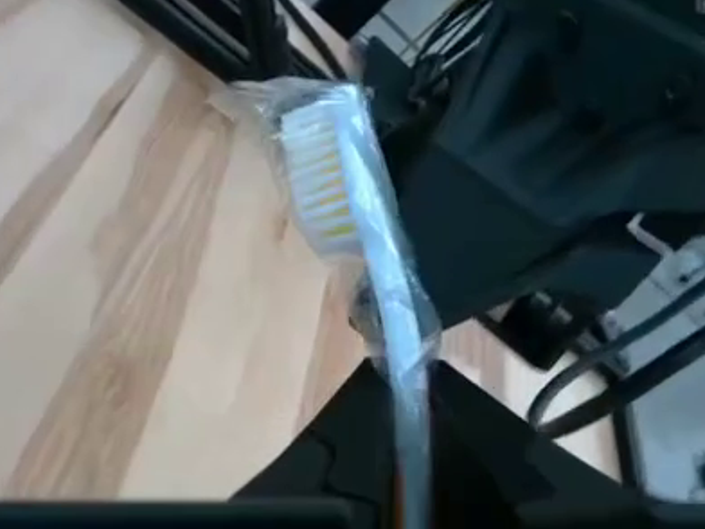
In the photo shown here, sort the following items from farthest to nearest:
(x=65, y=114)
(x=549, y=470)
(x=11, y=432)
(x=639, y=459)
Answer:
(x=639, y=459) → (x=65, y=114) → (x=11, y=432) → (x=549, y=470)

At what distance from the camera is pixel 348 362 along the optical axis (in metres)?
0.41

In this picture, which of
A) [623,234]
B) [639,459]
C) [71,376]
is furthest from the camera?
[639,459]

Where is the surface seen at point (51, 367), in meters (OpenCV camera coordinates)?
(-0.142, 0.049, 0.271)

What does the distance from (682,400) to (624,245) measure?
3.71 m

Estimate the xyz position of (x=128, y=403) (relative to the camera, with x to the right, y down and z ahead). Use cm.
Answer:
(-11.2, 7.0, 28.8)

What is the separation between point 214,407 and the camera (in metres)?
0.32

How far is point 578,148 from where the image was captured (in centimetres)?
11.5

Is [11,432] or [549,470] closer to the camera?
[549,470]

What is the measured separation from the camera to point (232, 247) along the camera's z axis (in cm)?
37.9

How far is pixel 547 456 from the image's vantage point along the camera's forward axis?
67 mm

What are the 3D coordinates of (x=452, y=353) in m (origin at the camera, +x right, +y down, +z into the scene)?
(0.084, 0.075, 0.492)

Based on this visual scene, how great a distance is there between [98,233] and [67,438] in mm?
112

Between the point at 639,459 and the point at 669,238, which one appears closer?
the point at 669,238

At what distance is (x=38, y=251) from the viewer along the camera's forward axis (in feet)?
0.95

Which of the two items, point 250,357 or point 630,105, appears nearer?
point 630,105

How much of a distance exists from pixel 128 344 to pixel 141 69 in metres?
0.20

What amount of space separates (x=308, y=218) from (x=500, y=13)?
63mm

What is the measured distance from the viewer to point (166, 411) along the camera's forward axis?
0.30 m

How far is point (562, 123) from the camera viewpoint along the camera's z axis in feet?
0.39

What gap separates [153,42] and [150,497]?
302 millimetres

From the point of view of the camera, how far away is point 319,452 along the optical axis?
0.07m

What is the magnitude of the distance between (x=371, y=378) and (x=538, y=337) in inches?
5.00
